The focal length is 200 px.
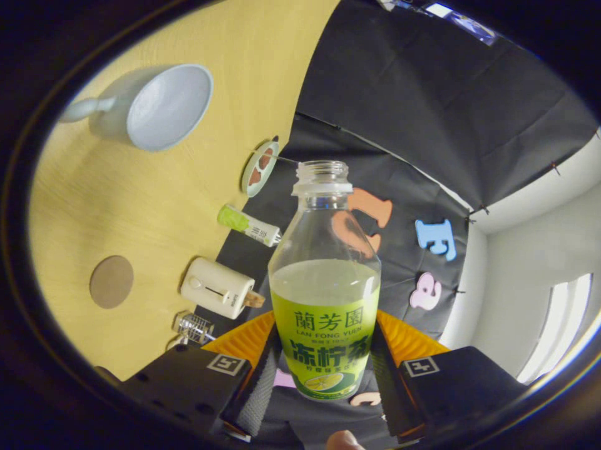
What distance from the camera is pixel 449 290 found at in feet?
2.890

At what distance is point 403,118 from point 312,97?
44.9cm

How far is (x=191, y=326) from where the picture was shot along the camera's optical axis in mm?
410

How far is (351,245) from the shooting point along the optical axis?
9.3cm

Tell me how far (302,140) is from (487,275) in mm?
2004

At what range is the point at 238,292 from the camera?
416 mm

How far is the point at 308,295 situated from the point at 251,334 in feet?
0.161

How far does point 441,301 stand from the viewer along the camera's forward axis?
858mm

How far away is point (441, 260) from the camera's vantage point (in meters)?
0.909

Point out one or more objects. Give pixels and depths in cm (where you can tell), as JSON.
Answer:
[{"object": "round brown coaster", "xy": [111, 281]}, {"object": "small patterned dish", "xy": [260, 167], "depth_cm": 60.0}, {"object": "wooden table", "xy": [130, 206]}, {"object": "light grey cup", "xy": [158, 109]}, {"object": "clear uncapped bottle", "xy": [324, 275]}]

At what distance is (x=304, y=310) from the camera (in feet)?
0.282

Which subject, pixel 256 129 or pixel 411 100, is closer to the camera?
pixel 256 129

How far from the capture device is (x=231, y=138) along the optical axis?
341 millimetres

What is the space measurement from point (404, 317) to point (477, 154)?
1.087 metres

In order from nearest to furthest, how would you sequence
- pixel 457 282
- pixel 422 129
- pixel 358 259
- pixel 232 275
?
pixel 358 259 → pixel 232 275 → pixel 422 129 → pixel 457 282

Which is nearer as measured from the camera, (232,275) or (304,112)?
(232,275)

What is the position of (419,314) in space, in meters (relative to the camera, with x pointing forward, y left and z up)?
(0.807, -0.597, -0.535)

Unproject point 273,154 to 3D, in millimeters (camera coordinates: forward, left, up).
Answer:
(647, 97, 276)
